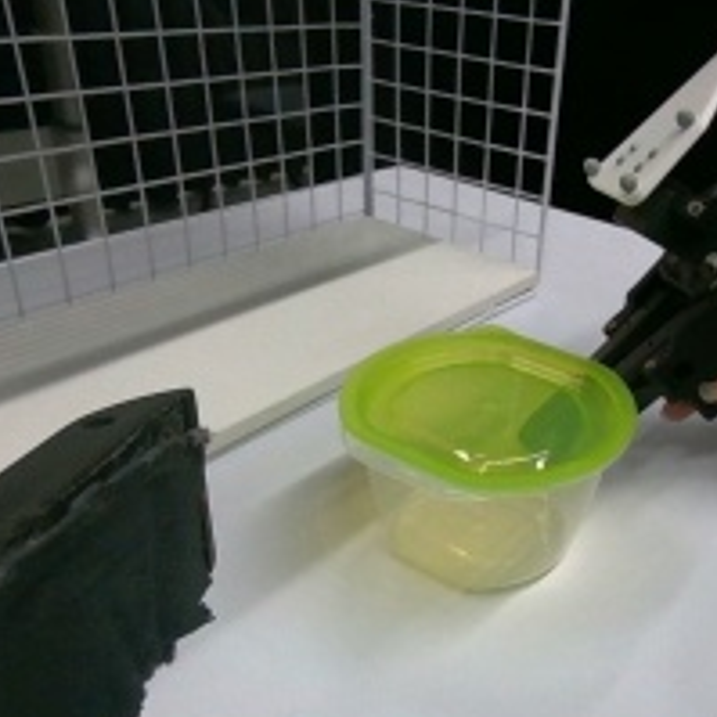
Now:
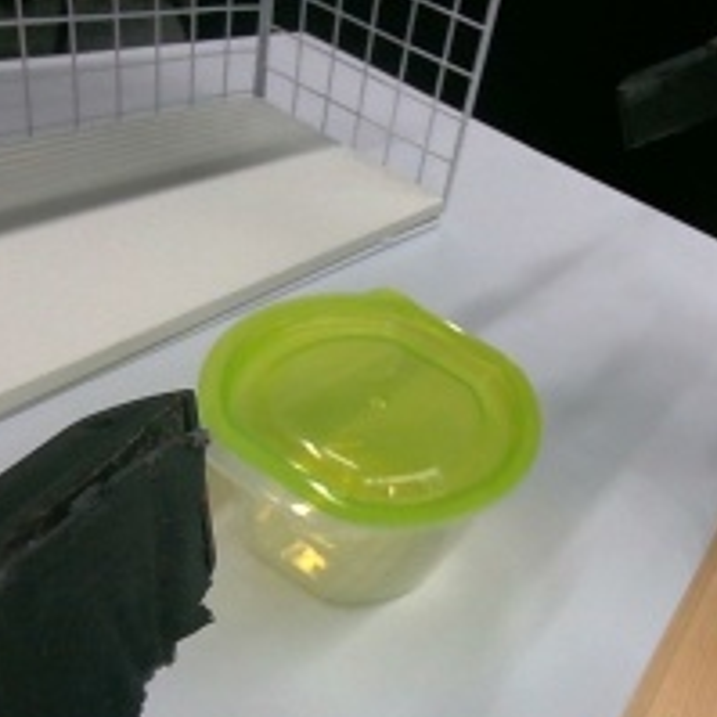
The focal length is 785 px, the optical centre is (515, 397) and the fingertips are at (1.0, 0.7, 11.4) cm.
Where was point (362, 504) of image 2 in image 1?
[483, 478]
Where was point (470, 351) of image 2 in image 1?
[562, 361]
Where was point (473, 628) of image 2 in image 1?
[602, 609]
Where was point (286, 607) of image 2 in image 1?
[428, 599]
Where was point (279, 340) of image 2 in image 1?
[400, 372]
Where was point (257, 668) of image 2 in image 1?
[401, 654]
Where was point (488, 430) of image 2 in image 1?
[587, 415]
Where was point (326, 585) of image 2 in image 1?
[464, 577]
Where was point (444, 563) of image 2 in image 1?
[569, 552]
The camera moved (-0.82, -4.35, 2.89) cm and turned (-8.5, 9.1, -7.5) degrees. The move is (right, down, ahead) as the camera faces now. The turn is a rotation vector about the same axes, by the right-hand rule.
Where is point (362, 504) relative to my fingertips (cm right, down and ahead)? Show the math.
In image 1: (483, 478)
Lens distortion: small
Without the rotation = (483, 478) rotated by (8.5, -9.1, 7.5) degrees = (354, 349)
Parallax in y = 349 - 504 = -155 px
Pixels from centre = 349 - 397 = -48 px
Depth = (focal length * move down - pixels from centre * move ahead) / parallax = (785 * (-4.35) - (-48) * 2.89) / (-155) = (-3414.75 - (-138.72)) / (-155) = -3276.03 / (-155) = 21.1 cm
Right of the camera = (x - centre x) * depth / focal length = (362 - 515) * 21.1 / 785 = -4.1 cm
Down from the camera = (y - centre y) * depth / focal length = (504 - 397) * 21.1 / 785 = 2.9 cm
Offset = (right, down, depth) - fingertips = (-4.1, 2.9, 21.1) - (1.0, 0.7, 11.4) = (-5.1, 2.2, 9.7) cm
If I closed now, would that point be between the fingertips? no
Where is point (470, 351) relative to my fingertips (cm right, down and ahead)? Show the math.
In image 1: (562, 361)
Lens distortion: small
Without the rotation = (562, 361) rotated by (8.5, -9.1, 7.5) degrees = (449, 241)
Parallax in y = 241 - 351 = -110 px
Pixels from centre = 241 - 397 = -156 px
Depth = (focal length * move down - pixels from centre * move ahead) / parallax = (785 * (-4.35) - (-156) * 2.89) / (-110) = (-3414.75 - (-450.84)) / (-110) = -2963.91 / (-110) = 26.9 cm
Right of the camera = (x - centre x) * depth / focal length = (470 - 515) * 26.9 / 785 = -1.5 cm
Down from the camera = (y - centre y) * depth / focal length = (351 - 397) * 26.9 / 785 = -1.6 cm
Offset = (right, down, depth) - fingertips = (-1.5, -1.6, 26.9) - (1.0, 0.7, 11.4) = (-2.5, -2.3, 15.5) cm
If I closed now, would that point be between the fingertips? no
